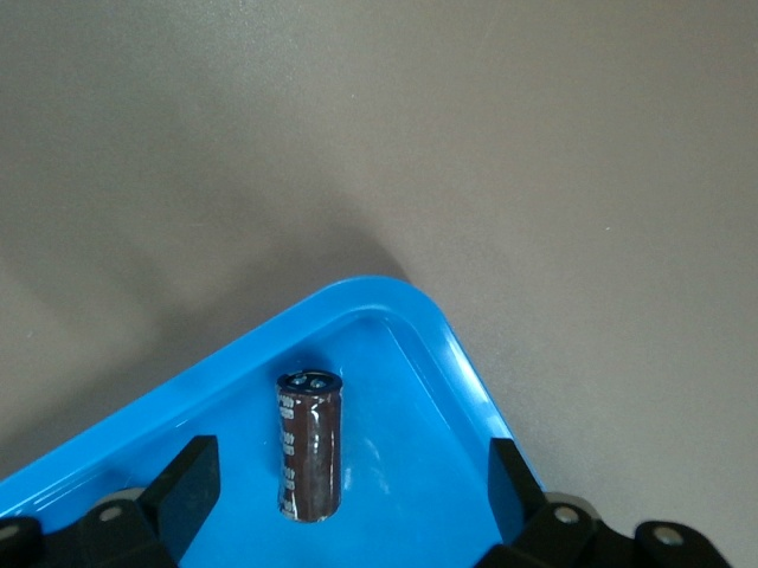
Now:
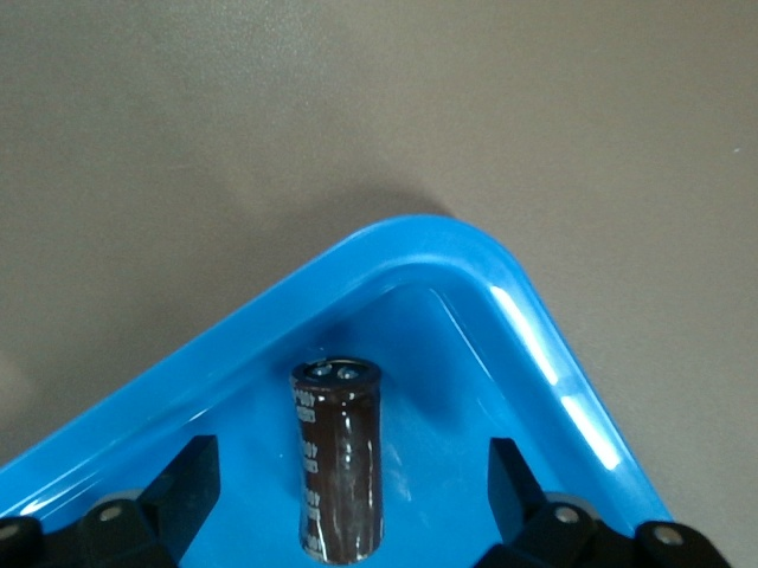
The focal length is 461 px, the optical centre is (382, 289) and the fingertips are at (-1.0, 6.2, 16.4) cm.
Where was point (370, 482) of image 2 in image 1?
[331, 462]
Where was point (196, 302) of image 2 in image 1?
[203, 326]
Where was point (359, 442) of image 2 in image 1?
[324, 434]
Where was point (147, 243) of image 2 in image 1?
[168, 280]
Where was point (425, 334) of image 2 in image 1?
[379, 355]
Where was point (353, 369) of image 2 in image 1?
[322, 380]
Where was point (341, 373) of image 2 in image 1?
[313, 383]
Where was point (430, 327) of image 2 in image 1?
[383, 350]
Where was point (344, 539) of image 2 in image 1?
[311, 503]
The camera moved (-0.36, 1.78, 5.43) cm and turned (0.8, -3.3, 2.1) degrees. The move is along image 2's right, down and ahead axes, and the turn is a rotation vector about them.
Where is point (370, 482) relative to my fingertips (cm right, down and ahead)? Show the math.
In image 1: (331, 462)
Lens distortion: small
Corrected for the turn = (331, 462) rotated by (-0.8, 3.3, -2.1) degrees = (364, 470)
Disparity in y = 470 - 482 = -12 px
Pixels from centre = 470 - 289 = 181 px
Depth = (focal length * move down - pixels from centre * move ahead) / disparity = (461 * 1.78 - 181 * 5.43) / (-12) = (820.58 - 982.83) / (-12) = -162.25 / (-12) = 13.5 cm
Right of the camera = (x - centre x) * depth / focal length = (370 - 382) * 13.5 / 461 = -0.4 cm
Down from the camera = (y - centre y) * depth / focal length = (482 - 289) * 13.5 / 461 = 5.7 cm
From the fingertips = (right, down, depth) - fingertips = (-0.4, 5.7, 13.5) - (-1.0, 6.2, 16.4) = (0.6, -0.5, -2.9) cm
Would the fingertips close on that exact spot? maybe
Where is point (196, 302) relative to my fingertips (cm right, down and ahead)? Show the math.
In image 1: (203, 326)
Lens distortion: small
Corrected for the turn = (203, 326) rotated by (-0.8, 3.3, -2.1) degrees = (234, 338)
Disparity in x = 234 - 196 = 38 px
Pixels from centre = 234 - 382 = -148 px
Depth = (focal length * move right - pixels from centre * move ahead) / disparity = (461 * (-0.36) - (-148) * 5.43) / 38 = (-165.96 - (-803.64)) / 38 = 637.68 / 38 = 16.8 cm
Right of the camera = (x - centre x) * depth / focal length = (196 - 382) * 16.8 / 461 = -6.8 cm
Down from the camera = (y - centre y) * depth / focal length = (302 - 289) * 16.8 / 461 = 0.5 cm
From the fingertips = (right, down, depth) - fingertips = (-6.8, 0.5, 16.8) - (-1.0, 6.2, 16.4) = (-5.8, -5.7, 0.4) cm
Would the fingertips close on that exact spot? no
